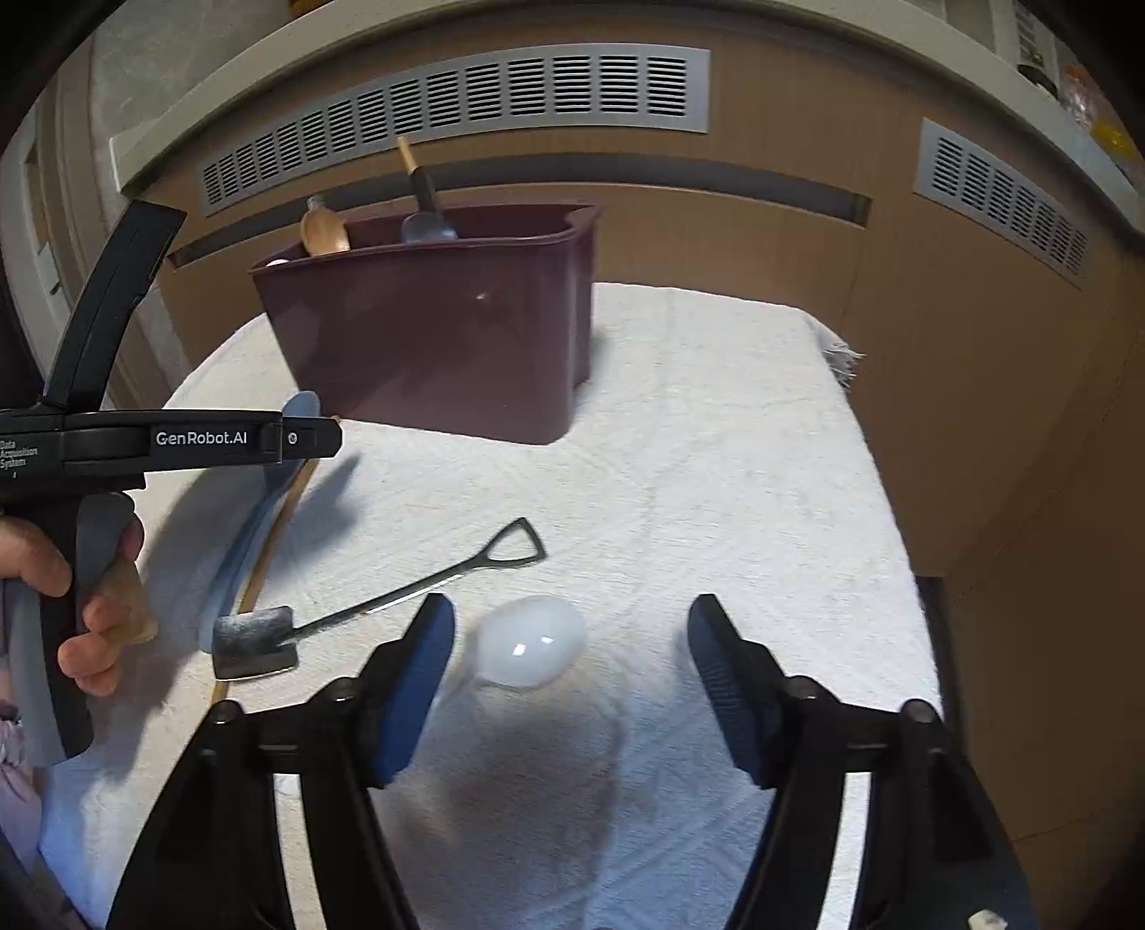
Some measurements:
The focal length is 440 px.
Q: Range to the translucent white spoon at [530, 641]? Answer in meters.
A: 0.150
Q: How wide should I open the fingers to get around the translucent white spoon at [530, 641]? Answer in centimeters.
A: 3.9
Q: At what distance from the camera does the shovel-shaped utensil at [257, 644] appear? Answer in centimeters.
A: 13.9
